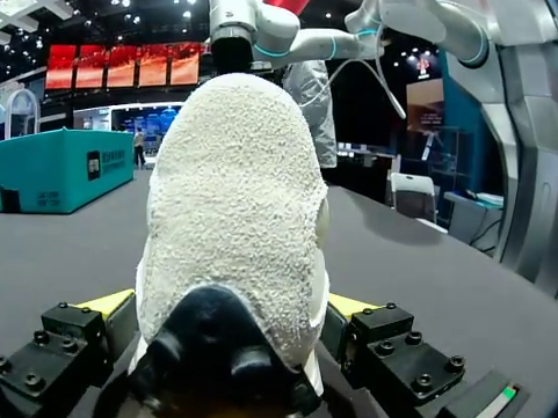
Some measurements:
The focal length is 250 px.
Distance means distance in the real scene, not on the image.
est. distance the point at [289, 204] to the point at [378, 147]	318.2 centimeters.
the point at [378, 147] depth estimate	287.0 centimeters.
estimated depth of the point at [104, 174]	42.2 centimeters.
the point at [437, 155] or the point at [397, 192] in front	The point at [397, 192].
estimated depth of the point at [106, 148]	41.7 centimeters.
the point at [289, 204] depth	5.8 centimeters.
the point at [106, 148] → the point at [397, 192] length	180.5 centimeters.
